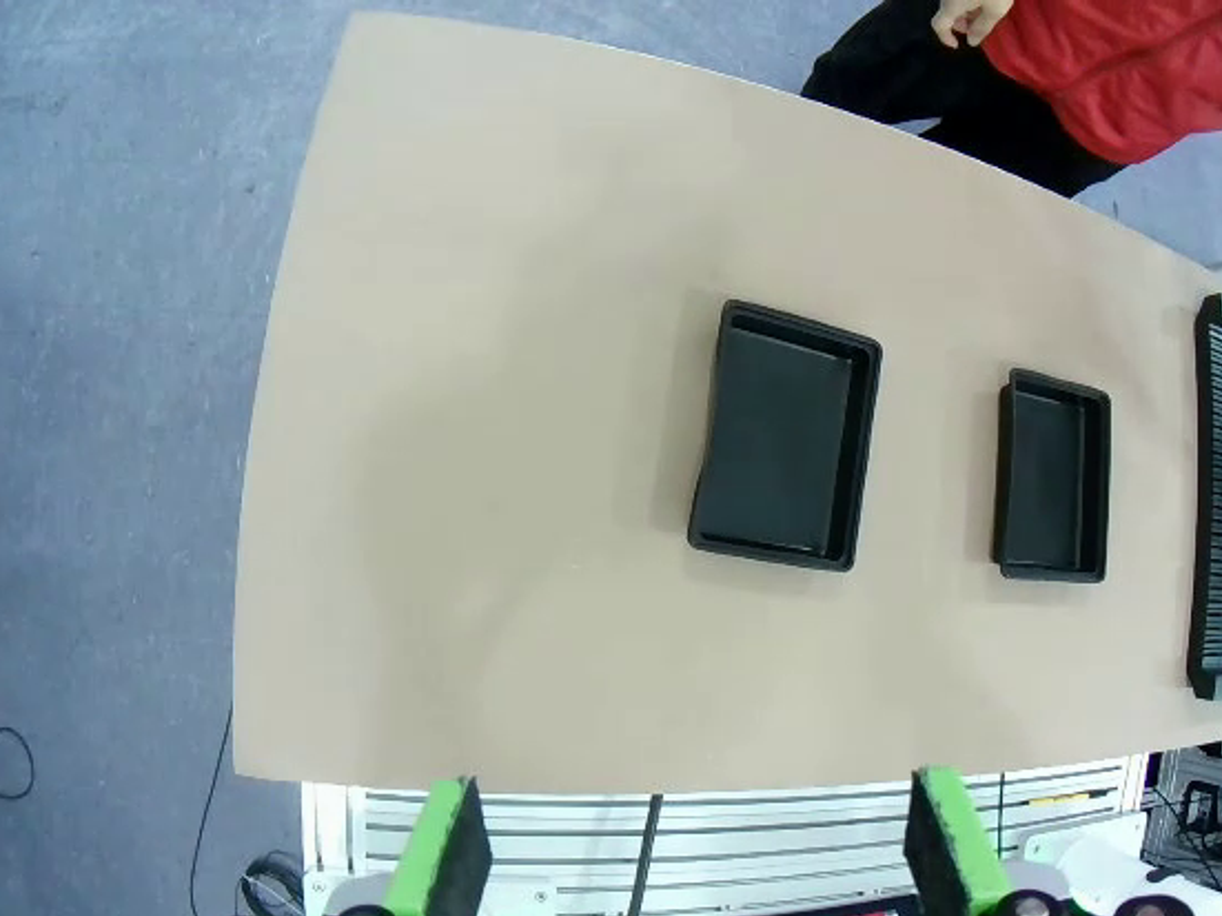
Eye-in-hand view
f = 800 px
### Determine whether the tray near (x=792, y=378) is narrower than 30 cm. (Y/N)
Y

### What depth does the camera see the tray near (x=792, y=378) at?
62.8 cm

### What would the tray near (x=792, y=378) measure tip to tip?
18.9 cm

